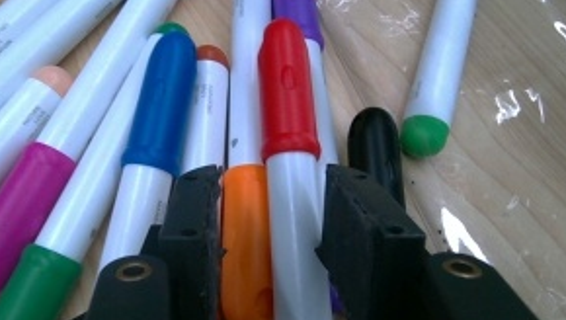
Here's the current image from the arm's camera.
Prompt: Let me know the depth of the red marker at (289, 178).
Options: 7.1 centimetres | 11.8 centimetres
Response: 11.8 centimetres

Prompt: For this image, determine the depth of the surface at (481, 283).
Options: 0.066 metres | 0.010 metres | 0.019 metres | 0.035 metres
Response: 0.066 metres

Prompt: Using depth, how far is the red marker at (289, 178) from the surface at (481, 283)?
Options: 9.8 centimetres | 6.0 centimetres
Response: 6.0 centimetres

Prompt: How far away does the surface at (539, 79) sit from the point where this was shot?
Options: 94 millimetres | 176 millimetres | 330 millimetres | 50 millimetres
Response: 176 millimetres

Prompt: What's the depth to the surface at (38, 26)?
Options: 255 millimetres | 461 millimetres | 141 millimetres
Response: 141 millimetres

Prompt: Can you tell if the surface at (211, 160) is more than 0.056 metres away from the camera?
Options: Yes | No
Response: Yes

